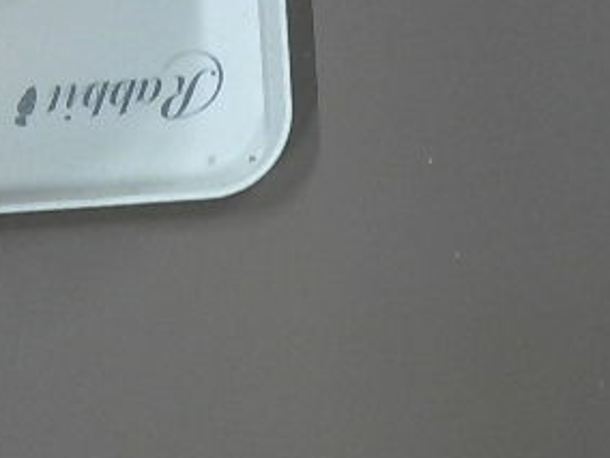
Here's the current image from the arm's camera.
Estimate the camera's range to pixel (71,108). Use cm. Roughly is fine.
around 42cm
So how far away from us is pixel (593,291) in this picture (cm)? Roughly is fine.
around 39cm
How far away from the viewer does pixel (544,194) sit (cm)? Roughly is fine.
around 40cm
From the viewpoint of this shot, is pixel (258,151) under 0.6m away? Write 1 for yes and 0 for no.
1
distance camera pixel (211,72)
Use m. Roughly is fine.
around 0.41m
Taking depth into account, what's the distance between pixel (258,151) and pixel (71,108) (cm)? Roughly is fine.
around 8cm
